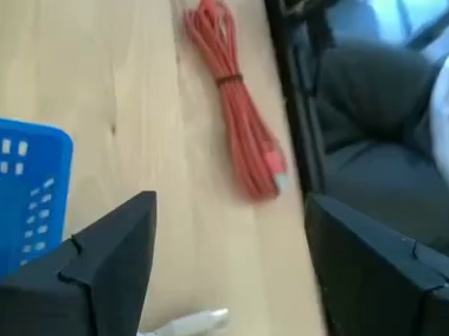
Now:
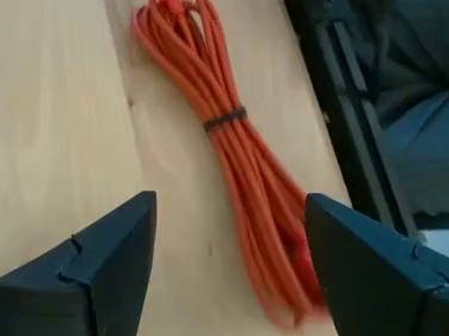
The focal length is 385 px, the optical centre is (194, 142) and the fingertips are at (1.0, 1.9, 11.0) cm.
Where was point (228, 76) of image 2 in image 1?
[235, 57]
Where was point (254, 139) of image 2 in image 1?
[245, 92]
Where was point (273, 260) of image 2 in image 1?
[247, 156]
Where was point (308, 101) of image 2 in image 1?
[277, 93]
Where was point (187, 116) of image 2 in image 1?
[209, 77]
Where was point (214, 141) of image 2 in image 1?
[222, 91]
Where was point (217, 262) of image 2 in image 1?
[216, 159]
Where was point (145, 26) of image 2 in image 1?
[193, 20]
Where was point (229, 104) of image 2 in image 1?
[234, 70]
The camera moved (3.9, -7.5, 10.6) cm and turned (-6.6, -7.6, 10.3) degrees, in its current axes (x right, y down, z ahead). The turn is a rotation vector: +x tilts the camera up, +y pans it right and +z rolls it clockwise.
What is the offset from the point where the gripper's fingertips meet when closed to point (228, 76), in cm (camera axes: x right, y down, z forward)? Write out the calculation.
In image 1: (235, 57)
Lens distortion: small
With the camera's turn undone = (235, 57) rotated by (6.6, 7.6, -10.3) degrees = (269, -4)
Parallax in y = -4 - 76 = -80 px
Pixels from centre = -4 - 142 = -146 px
Depth = (focal length * move down - pixels from centre * move ahead) / parallax = (385 * (-7.5) - (-146) * 10.6) / (-80) = (-2887.5 - (-1547.6)) / (-80) = -1339.9 / (-80) = 16.7 cm
Right of the camera = (x - centre x) * depth / focal length = (228 - 194) * 16.7 / 385 = 1.5 cm
Down from the camera = (y - centre y) * depth / focal length = (76 - 142) * 16.7 / 385 = -2.9 cm
Offset = (right, down, depth) - fingertips = (1.5, -2.9, 16.7) - (1.0, 1.9, 11.0) = (0.5, -4.8, 5.7) cm
Would closing now pinch that exact spot? no
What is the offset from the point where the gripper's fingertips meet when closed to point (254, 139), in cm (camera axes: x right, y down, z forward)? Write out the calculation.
In image 1: (245, 92)
Lens distortion: small
With the camera's turn undone = (245, 92) rotated by (6.6, 7.6, -10.3) degrees = (285, 31)
Parallax in y = 31 - 139 = -108 px
Pixels from centre = 31 - 142 = -111 px
Depth = (focal length * move down - pixels from centre * move ahead) / parallax = (385 * (-7.5) - (-111) * 10.6) / (-108) = (-2887.5 - (-1176.6)) / (-108) = -1710.9 / (-108) = 15.8 cm
Right of the camera = (x - centre x) * depth / focal length = (254 - 194) * 15.8 / 385 = 2.5 cm
Down from the camera = (y - centre y) * depth / focal length = (139 - 142) * 15.8 / 385 = -0.1 cm
Offset = (right, down, depth) - fingertips = (2.5, -0.1, 15.8) - (1.0, 1.9, 11.0) = (1.5, -2.0, 4.8) cm
Would closing now pinch that exact spot? no
